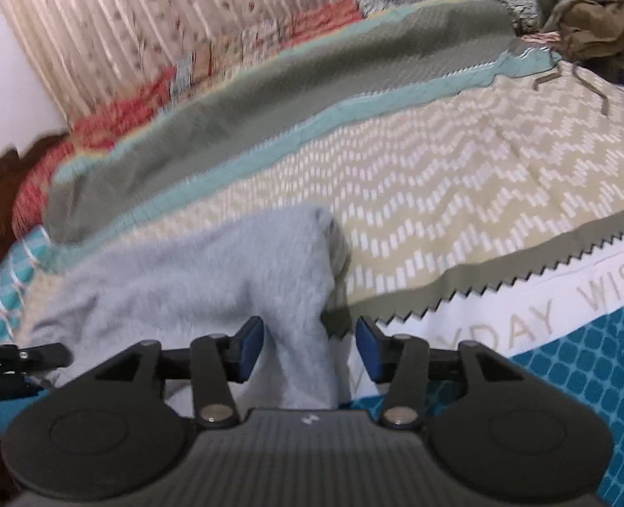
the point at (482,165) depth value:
24 cm
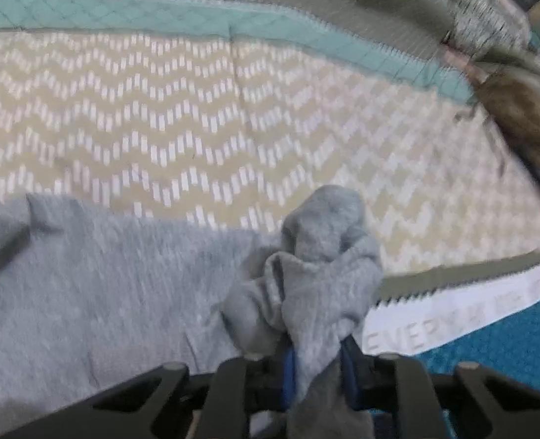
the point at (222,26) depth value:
36 cm
